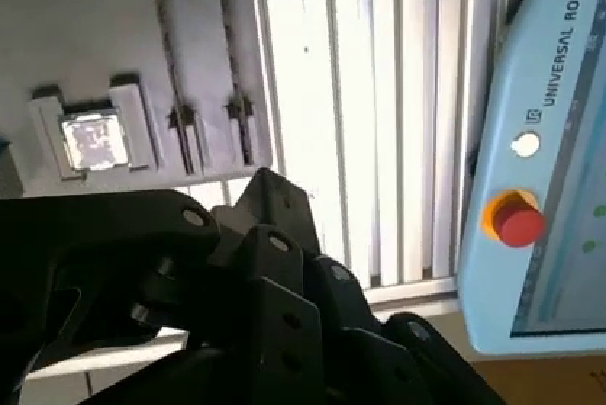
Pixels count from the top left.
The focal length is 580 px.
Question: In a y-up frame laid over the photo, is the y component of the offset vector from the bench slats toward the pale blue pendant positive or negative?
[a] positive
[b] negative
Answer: b

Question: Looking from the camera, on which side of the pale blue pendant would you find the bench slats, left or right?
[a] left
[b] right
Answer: a

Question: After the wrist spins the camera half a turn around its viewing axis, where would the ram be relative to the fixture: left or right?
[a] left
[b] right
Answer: a

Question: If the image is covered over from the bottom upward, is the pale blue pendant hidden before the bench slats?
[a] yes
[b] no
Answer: a

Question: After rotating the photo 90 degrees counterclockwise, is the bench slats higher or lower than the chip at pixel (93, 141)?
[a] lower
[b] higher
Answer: b

